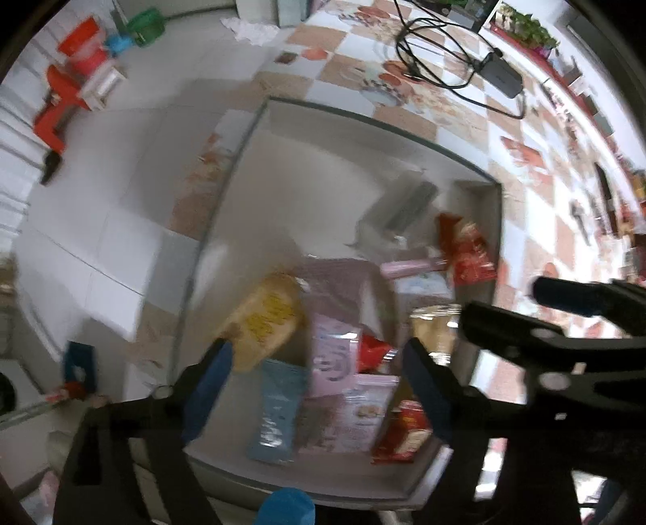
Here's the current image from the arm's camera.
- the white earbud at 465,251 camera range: white earbud not found
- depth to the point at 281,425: 15.7cm
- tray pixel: 259,133
